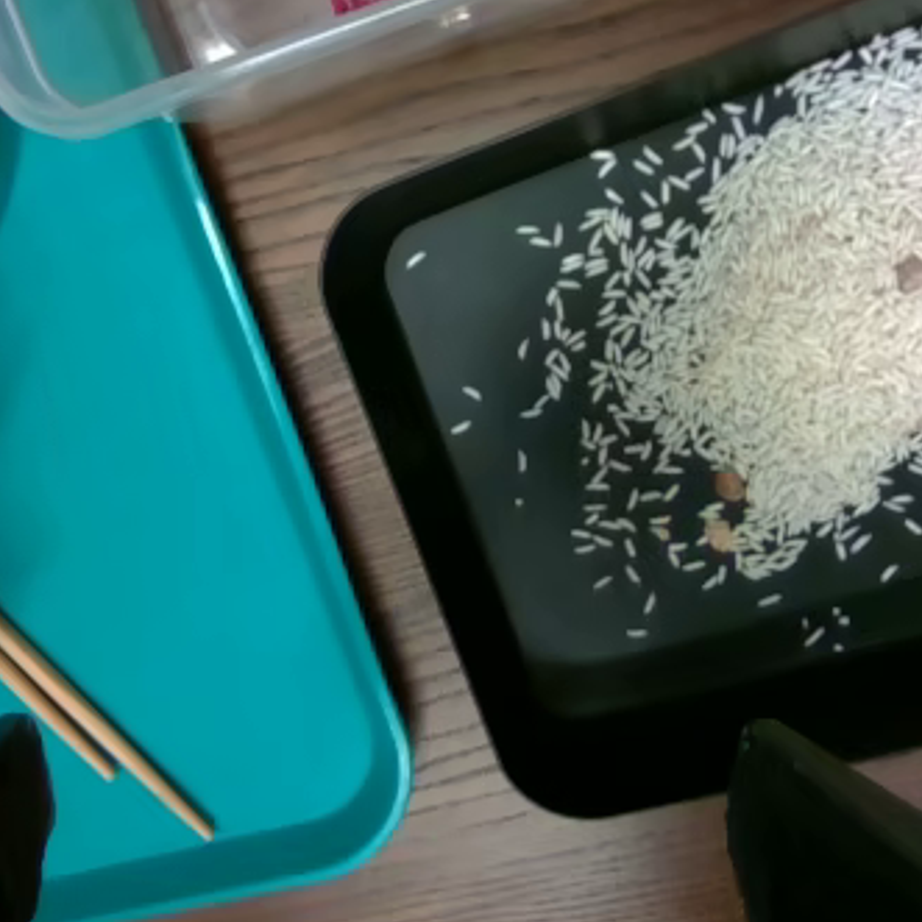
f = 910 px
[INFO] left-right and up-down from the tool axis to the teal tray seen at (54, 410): Left by 4.3 inches, then down by 1.8 inches
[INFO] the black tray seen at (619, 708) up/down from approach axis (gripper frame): Down by 5.1 inches
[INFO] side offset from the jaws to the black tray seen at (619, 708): Right by 2.9 inches
